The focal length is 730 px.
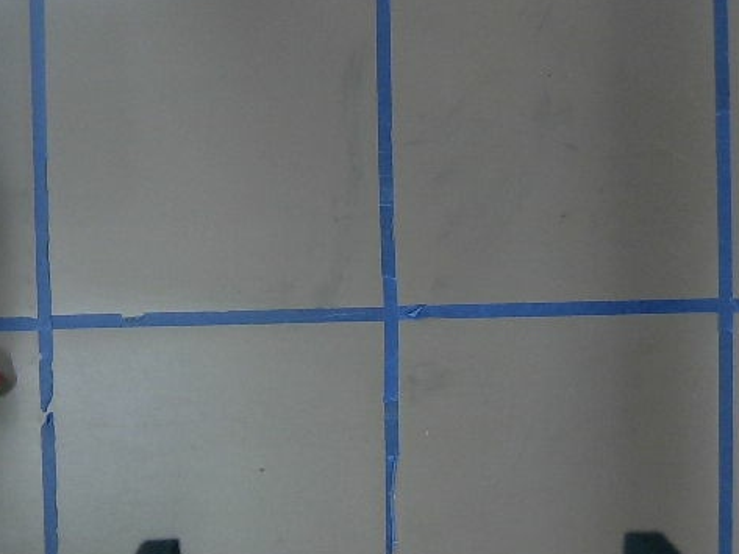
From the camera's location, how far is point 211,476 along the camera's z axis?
506 millimetres

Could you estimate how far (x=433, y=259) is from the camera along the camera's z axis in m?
0.51

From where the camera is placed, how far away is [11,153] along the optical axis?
0.50m

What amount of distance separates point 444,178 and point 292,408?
0.19 meters

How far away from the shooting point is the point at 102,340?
503mm

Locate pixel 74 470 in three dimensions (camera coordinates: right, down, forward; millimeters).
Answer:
(-209, 137, 503)

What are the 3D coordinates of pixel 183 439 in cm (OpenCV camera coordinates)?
(-13.1, 11.5, 50.6)

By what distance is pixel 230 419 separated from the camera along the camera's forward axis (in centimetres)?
50.7

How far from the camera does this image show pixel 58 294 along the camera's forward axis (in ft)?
1.65

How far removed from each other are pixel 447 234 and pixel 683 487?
0.804 feet

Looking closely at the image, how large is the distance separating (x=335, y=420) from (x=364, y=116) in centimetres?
21.5

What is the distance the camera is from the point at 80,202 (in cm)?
50.2

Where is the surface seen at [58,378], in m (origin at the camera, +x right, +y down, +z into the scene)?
(-0.219, 0.072, 0.502)

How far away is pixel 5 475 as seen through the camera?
0.50 meters

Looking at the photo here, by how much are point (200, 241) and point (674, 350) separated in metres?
0.34

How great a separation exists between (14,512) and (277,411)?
0.20 meters

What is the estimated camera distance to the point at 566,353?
0.52 metres

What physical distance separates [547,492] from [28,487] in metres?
0.37
